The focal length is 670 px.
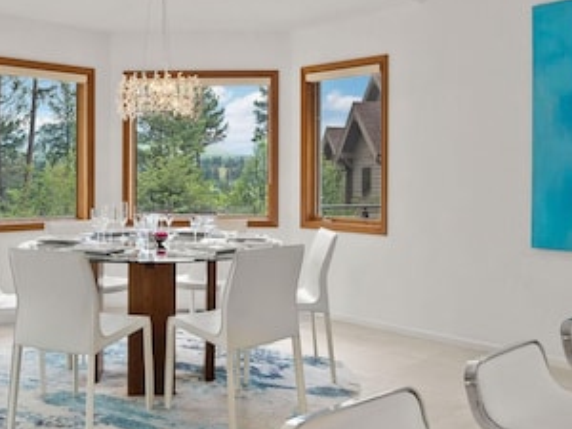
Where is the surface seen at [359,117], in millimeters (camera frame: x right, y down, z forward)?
(578, -788, 5434)

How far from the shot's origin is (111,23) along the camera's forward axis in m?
5.37

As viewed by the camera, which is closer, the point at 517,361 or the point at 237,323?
the point at 517,361

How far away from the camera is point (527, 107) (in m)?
4.27

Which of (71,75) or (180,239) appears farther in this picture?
(71,75)

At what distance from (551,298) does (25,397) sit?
3.07m

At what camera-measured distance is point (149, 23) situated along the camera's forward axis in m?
5.40

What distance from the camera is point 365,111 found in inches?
212

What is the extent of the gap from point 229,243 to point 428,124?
1.83 m

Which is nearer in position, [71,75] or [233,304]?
[233,304]

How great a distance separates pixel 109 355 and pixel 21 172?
186 centimetres

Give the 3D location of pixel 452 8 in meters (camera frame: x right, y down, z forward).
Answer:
(1.12, -1.40, 4.61)

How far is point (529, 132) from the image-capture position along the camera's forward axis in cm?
427

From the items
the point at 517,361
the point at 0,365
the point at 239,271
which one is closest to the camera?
the point at 517,361

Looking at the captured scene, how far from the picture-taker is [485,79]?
4.47 meters

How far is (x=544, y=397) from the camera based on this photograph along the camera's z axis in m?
1.55

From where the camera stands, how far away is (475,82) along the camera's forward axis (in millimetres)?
4518

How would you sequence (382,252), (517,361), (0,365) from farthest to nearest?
(382,252)
(0,365)
(517,361)

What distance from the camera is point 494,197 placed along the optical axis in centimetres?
445

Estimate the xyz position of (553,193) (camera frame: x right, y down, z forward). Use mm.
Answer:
(1579, -131, 4137)

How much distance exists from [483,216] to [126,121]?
10.0 ft

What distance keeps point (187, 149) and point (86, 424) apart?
3.38m

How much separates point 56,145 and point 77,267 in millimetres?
3068
